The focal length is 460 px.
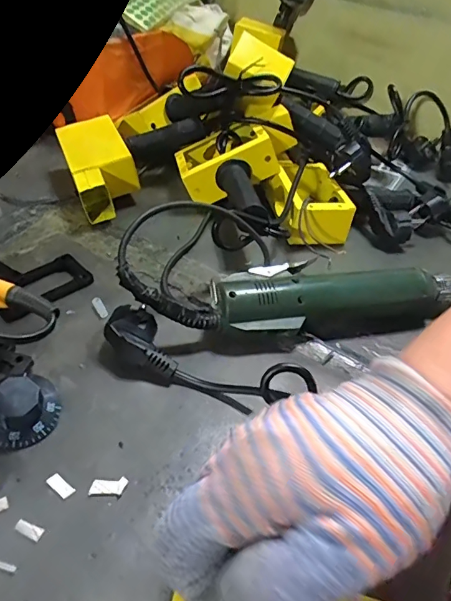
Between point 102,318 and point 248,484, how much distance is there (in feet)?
0.805

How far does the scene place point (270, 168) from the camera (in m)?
0.478

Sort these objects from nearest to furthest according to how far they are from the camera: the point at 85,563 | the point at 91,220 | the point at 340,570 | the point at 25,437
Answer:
the point at 340,570, the point at 85,563, the point at 25,437, the point at 91,220

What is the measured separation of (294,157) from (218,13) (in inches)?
10.95

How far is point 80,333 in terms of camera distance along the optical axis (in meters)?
0.357

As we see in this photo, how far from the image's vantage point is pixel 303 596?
13.9cm

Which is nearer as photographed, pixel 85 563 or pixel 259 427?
pixel 259 427

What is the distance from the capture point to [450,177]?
586mm

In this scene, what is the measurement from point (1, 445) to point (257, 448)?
0.638ft

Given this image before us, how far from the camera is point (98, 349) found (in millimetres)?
344

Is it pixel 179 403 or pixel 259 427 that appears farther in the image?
pixel 179 403

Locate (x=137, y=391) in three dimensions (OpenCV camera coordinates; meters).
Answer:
(-0.062, 0.064, 0.322)

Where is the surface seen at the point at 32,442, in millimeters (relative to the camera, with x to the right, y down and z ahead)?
(-120, 88, 285)

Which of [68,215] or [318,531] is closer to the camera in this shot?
[318,531]

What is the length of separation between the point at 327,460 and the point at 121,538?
0.510 feet

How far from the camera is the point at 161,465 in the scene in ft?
0.931

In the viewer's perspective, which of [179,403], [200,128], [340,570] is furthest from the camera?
[200,128]

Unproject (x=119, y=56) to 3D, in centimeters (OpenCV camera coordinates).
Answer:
(-12.2, -28.3, 53.1)

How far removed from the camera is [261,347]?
35.8cm

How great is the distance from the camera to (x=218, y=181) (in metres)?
0.476

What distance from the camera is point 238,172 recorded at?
449 mm

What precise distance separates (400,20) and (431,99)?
0.105m

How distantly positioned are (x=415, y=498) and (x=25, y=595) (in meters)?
0.198
